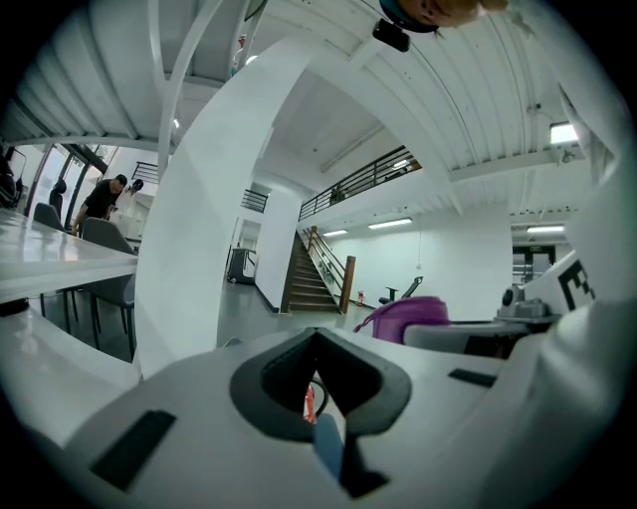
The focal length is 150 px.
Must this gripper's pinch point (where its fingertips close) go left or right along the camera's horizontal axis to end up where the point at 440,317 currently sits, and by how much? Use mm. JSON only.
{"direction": "right", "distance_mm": 106}

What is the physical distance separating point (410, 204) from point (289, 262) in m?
2.712

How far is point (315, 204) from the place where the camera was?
5.347m

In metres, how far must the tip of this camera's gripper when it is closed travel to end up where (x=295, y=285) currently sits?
3.025

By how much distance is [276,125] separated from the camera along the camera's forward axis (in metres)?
3.864

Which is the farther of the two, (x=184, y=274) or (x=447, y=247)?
(x=447, y=247)

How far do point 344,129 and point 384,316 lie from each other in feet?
18.081

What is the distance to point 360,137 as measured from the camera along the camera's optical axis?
13.251 feet

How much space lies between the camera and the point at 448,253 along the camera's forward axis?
94.25 inches

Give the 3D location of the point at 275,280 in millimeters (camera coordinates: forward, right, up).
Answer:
(2657, -765, -485)

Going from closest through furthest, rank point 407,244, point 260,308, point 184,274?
point 184,274
point 260,308
point 407,244

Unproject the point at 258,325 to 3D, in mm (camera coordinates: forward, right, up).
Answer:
(1756, -757, -920)

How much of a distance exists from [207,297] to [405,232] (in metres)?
3.843

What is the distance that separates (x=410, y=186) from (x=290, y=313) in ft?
9.883

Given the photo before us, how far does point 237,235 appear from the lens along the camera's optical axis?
4959 millimetres

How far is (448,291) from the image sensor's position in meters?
2.261

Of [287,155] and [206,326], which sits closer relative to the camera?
[206,326]

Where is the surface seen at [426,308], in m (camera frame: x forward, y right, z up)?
(0.119, 0.103, -0.051)

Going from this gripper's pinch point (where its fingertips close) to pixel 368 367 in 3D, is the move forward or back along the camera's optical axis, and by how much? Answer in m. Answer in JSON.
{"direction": "back", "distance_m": 0.051}

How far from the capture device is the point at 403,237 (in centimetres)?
329.2

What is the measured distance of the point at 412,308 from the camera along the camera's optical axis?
0.409 ft

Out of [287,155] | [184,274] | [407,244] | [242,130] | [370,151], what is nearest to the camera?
[184,274]

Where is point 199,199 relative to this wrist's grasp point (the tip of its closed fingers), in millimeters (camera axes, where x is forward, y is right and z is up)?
(190, -295, 188)

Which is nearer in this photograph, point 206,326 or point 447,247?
point 206,326

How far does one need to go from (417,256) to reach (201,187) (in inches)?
142.33

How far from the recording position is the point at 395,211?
124.44 inches

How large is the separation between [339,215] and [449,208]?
8.408 feet
